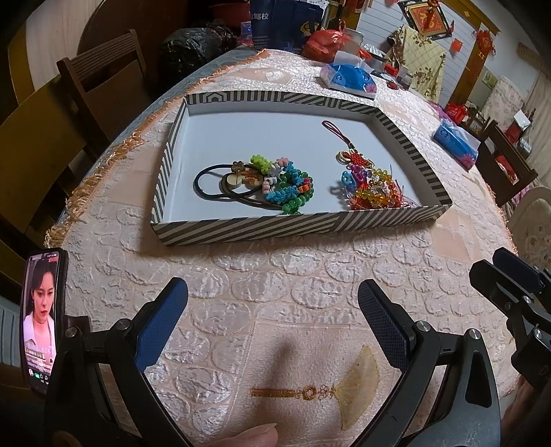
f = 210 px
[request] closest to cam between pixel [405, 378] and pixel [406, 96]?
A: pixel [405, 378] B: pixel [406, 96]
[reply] A
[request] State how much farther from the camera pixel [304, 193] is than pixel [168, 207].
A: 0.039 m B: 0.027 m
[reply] B
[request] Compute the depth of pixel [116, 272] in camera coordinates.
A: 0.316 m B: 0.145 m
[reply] B
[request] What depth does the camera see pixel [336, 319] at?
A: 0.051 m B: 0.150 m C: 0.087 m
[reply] B
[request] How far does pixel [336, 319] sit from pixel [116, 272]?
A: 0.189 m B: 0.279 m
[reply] A
